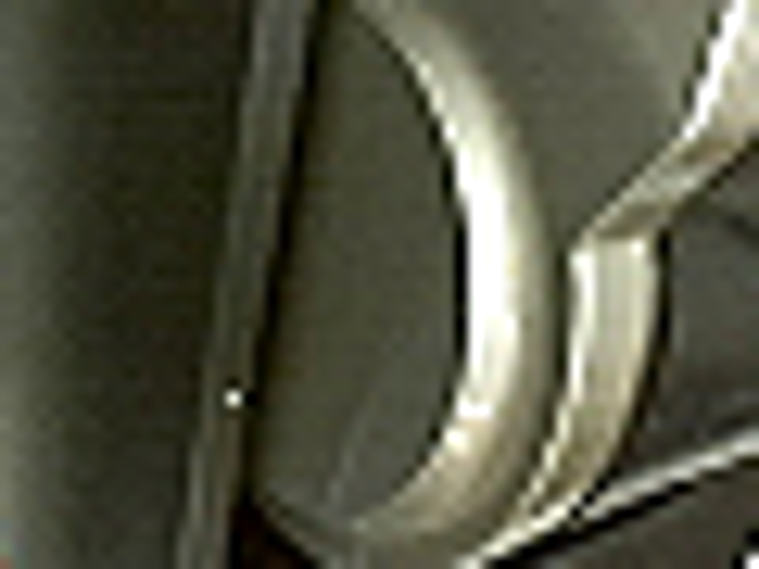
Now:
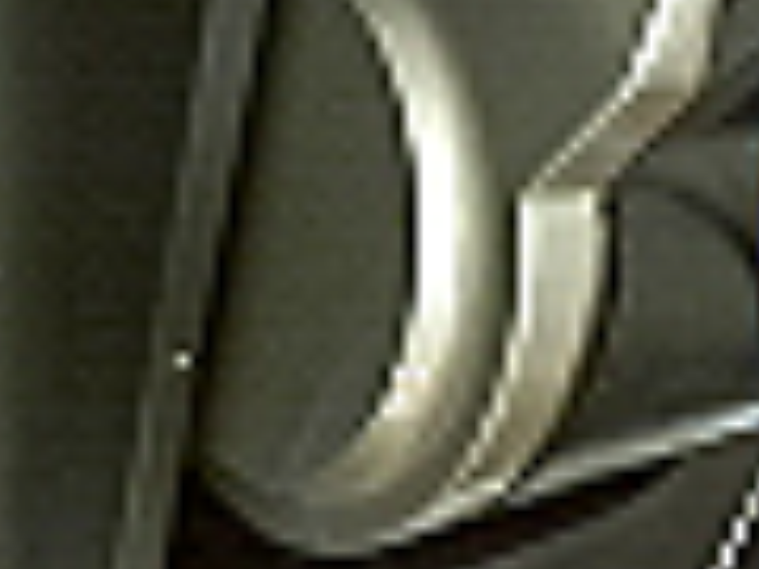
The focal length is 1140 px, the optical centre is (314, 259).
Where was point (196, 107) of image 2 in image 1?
[241, 156]
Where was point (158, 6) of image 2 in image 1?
[200, 56]
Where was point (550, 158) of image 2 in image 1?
[601, 209]
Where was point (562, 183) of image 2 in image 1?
[614, 233]
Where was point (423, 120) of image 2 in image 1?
[473, 171]
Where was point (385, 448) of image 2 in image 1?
[448, 484]
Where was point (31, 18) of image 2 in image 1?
[73, 70]
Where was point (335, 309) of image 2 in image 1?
[386, 354]
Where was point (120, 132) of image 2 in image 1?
[165, 181]
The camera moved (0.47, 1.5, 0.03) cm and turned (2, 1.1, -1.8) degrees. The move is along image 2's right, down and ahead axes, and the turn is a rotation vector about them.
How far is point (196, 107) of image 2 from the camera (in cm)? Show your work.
In image 1: (241, 156)
Lens distortion: small
Without the rotation = (241, 156) rotated by (-2, -1.1, 1.8) degrees = (222, 193)
Shift in y = 193 − 107 = 86 px
Pixels from centre = 193 − 259 = -66 px
Depth = (focal length × move down − pixels from centre × move ahead) ÷ shift = (1140 × 1.5 − (-66) × 0.03) ÷ 86 = (1710 − (-1.98)) ÷ 86 = 1711.98 ÷ 86 = 19.9 cm
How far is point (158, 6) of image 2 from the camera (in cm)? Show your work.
In image 1: (200, 56)
Lens distortion: small
Without the rotation = (200, 56) rotated by (-2, -1.1, 1.8) degrees = (184, 93)
Shift in y = 93 − 6 = 87 px
Pixels from centre = 93 − 259 = -166 px
Depth = (focal length × move down − pixels from centre × move ahead) ÷ shift = (1140 × 1.5 − (-166) × 0.03) ÷ 87 = (1710 − (-4.98)) ÷ 87 = 1714.98 ÷ 87 = 19.7 cm
